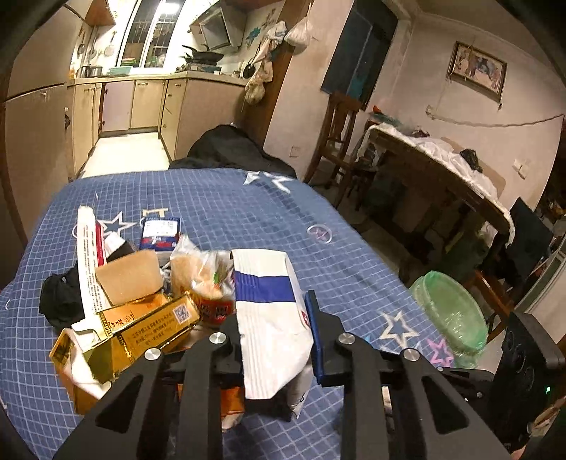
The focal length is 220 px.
the green bin at pixel 449,318 z-depth	44 cm.
closer to viewer the snack bag at pixel 205,279 vs the blue star cloth at pixel 247,205	The snack bag.
lens-to-gold box at pixel 141,329 distance	10 cm.
depth at point 433,118	143 cm.
point-to-point distance the snack bag at pixel 205,279–the gold box at pixel 141,329	6 cm.
point 212,267 camera depth	15 cm.
nearest to cam (point 307,303|point 425,143)	Point 307,303.
point 329,141 z-depth	168 cm.
